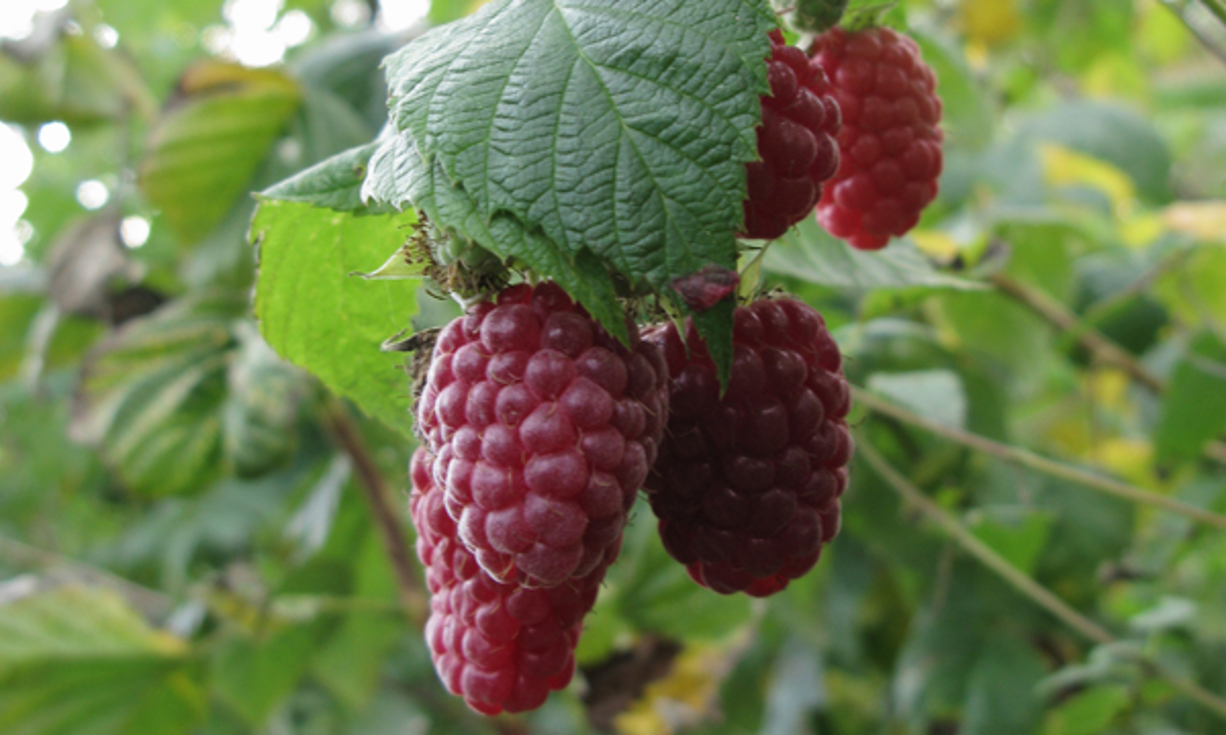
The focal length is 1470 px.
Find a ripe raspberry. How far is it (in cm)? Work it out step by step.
Pixel: (540, 431)
Edge pixels: (536, 286), (546, 586)
Apparent span = sqrt((546 - 536)^2 + (586 - 286)^2) = 300 px
True span: about 2.5 cm
Distance from the camera = focal length * true span / apparent span = 1470 * 2.5 / 300 = 12.2 cm
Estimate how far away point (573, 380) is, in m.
0.122
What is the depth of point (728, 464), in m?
0.132
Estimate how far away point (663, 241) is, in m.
0.117
